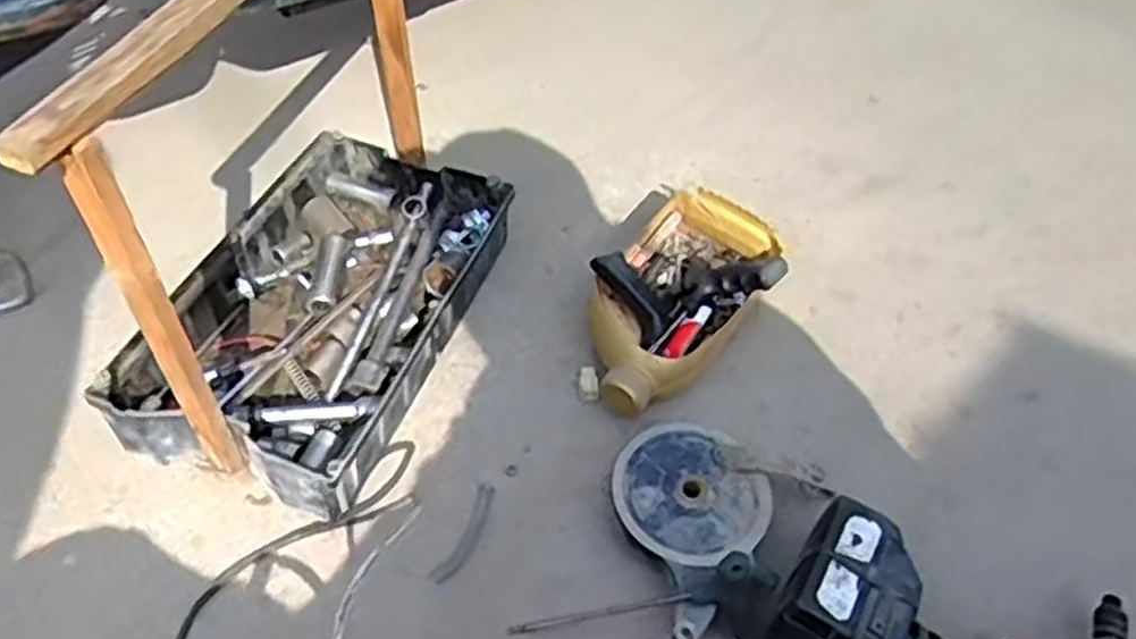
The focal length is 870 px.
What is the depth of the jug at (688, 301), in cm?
82.3
